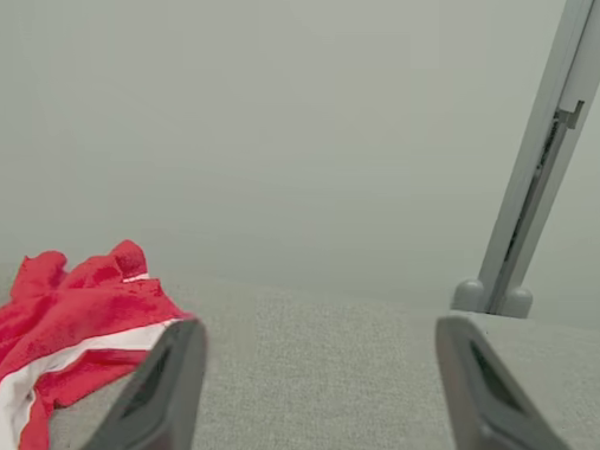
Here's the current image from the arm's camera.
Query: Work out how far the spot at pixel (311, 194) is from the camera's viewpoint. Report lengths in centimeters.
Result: Roughly 75.9 cm from the viewpoint.
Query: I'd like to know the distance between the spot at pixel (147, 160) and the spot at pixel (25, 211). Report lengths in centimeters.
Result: Close to 18.8 cm.
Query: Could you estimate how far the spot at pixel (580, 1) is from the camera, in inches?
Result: It's roughly 25.8 in from the lens.
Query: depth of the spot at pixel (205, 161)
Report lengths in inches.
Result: Approximately 29.6 in.
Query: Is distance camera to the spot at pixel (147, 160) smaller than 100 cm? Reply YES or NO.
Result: YES
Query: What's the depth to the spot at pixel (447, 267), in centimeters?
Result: Depth: 78.8 cm.
